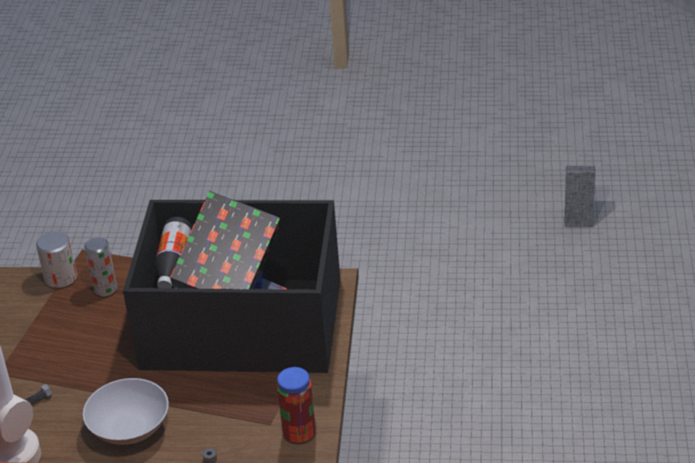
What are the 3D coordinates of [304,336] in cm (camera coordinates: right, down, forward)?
(-8.7, 21.2, 315.0)

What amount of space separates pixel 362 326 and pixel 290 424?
140.2 centimetres

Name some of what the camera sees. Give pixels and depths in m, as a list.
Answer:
- can [56, 259]: 3.418 m
- jar [296, 404]: 2.990 m

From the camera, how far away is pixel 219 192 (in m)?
4.95

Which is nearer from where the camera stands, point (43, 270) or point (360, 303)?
point (43, 270)

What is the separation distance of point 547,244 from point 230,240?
1.70 m

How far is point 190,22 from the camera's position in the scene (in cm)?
577.7

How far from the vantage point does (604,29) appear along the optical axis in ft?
18.26

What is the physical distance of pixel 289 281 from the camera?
11.282ft

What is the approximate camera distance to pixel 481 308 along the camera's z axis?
444.5 cm

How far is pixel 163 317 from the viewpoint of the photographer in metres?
3.15

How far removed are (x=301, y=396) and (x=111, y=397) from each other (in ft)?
1.41

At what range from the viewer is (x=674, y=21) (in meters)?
5.58

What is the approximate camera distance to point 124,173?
506.0 centimetres

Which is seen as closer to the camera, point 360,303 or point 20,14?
point 360,303

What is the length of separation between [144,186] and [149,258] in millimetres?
1727

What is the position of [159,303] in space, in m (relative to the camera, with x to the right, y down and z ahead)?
(-0.379, 0.145, 3.126)
